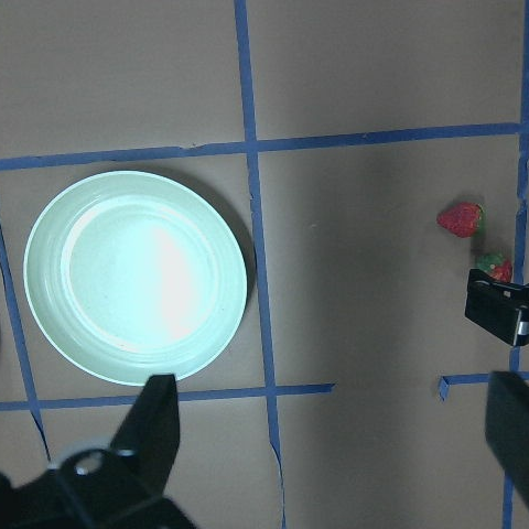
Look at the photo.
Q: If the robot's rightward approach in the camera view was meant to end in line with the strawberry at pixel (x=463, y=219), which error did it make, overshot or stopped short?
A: stopped short
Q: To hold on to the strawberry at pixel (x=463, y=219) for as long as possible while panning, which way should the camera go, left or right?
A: right
